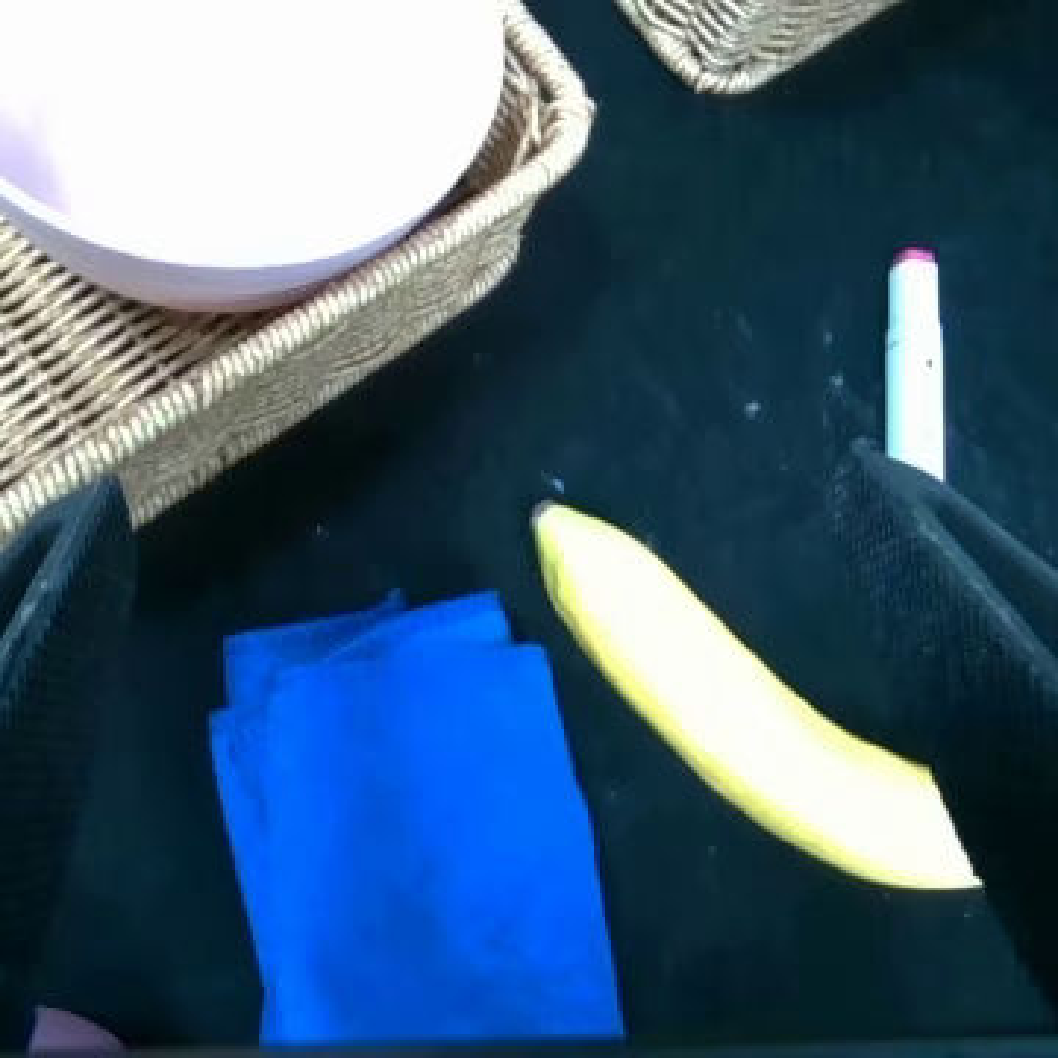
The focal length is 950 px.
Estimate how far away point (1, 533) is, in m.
0.204
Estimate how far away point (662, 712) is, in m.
0.270
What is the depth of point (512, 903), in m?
0.238
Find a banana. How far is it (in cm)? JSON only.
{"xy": [844, 797], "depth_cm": 26.3}
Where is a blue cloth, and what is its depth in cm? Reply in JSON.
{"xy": [401, 792], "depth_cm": 23.2}
